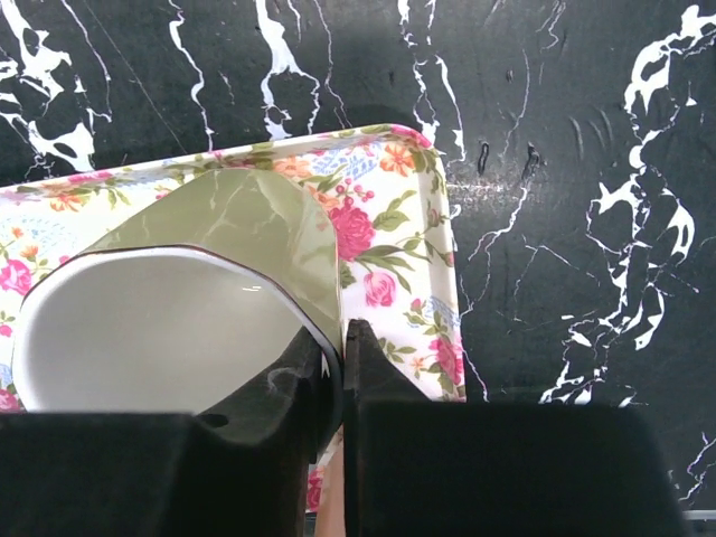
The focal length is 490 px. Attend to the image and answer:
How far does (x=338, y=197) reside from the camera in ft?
0.71

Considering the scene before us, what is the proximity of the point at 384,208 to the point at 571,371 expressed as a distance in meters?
0.14

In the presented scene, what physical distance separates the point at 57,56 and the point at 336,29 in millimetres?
113

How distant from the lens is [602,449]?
0.103 feet

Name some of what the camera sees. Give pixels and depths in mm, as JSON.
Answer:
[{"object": "yellow cup", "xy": [154, 336], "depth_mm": 154}, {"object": "floral tray", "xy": [395, 280], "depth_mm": 234}]

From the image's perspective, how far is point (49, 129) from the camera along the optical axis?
20.8 centimetres

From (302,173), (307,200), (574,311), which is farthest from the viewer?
(574,311)

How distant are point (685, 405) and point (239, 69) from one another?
0.953ft

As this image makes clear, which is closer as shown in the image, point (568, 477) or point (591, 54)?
point (568, 477)

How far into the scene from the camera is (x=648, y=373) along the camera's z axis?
26.0 cm

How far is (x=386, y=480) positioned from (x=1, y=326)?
11.22 inches

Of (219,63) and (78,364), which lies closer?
(78,364)

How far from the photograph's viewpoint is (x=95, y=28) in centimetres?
19.2

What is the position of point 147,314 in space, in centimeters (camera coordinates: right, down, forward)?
(-6.6, 1.4, 15.1)

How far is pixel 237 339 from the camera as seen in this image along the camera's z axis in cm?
17.1

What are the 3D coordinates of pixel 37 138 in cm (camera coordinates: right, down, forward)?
(-13.9, -5.7, 21.0)

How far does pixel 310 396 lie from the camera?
94 millimetres

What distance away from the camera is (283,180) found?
201 mm
